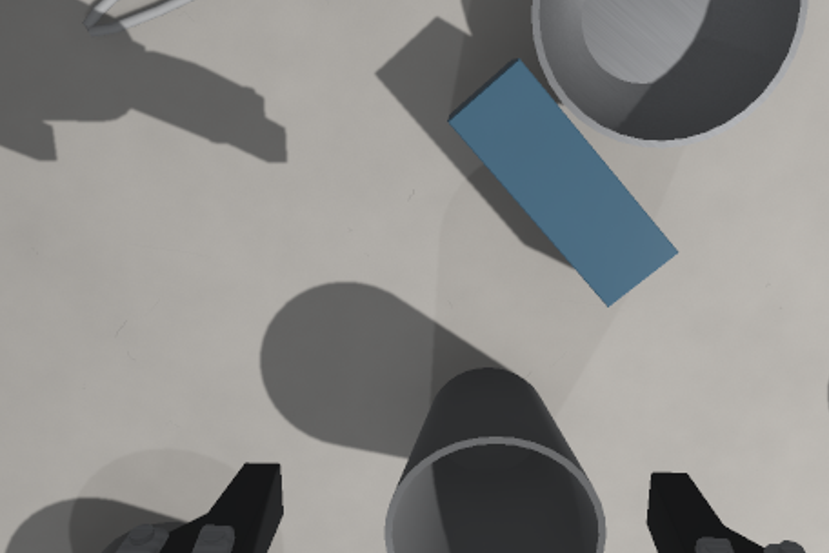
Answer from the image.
Determine whether the block seen at (560, 182) is within 8.5 inches of the end-effector fingertips.
Yes
how should u move the fingers to reach the cup seen at (493, 508) (side, height, depth)
Roughly is fine.
1 inch to the right, 4 inches down and 5 inches forward
How far am I from pixel (824, 42), measured at the fingertips? Roughly is fine.
10 inches
Say whether the arm needs to shift left or right to align with the bowl seen at (669, 2).
Right
How far must the jaws travel forward to reach the level of the bowl seen at (669, 2)? Roughly is fine.
6 inches
What is the vertical displacement of the bowl seen at (669, 2) from the gripper axis in the gripper's frame? Roughly is fine.
5 inches up
